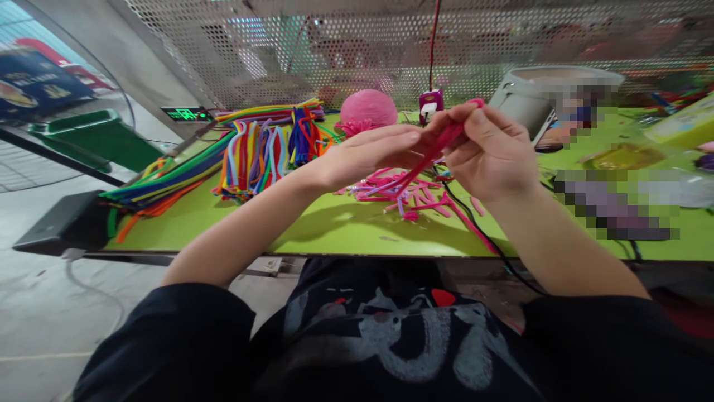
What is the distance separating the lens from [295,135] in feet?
1.408

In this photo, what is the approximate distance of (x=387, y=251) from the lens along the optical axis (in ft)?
0.839

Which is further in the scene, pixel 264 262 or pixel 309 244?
pixel 264 262

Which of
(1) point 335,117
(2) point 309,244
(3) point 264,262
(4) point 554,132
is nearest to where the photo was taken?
(2) point 309,244

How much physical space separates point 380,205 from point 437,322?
21.1 centimetres

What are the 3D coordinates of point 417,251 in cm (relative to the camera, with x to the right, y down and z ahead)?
(8.3, 9.4, 25.4)

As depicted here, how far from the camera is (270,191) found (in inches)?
6.79

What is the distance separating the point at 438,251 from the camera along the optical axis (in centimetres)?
25.0

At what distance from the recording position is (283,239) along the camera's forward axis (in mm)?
268

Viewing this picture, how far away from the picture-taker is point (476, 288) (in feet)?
3.065

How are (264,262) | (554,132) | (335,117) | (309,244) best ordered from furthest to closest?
1. (264,262)
2. (335,117)
3. (554,132)
4. (309,244)

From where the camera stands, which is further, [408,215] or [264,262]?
[264,262]

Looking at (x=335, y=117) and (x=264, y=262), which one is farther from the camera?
(x=264, y=262)

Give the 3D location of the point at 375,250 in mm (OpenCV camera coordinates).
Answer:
(22, 94, 257)

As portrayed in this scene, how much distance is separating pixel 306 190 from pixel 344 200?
0.156m

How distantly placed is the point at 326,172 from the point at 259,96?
0.771 metres

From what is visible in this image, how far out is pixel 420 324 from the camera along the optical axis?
18.4cm

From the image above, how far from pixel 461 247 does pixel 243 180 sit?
0.386 m

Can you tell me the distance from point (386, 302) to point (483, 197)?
24.8 centimetres

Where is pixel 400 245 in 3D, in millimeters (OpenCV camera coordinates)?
(59, 85, 260)

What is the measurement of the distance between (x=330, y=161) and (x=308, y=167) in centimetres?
2.6

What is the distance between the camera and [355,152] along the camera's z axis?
0.488 ft

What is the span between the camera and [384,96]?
0.419 meters
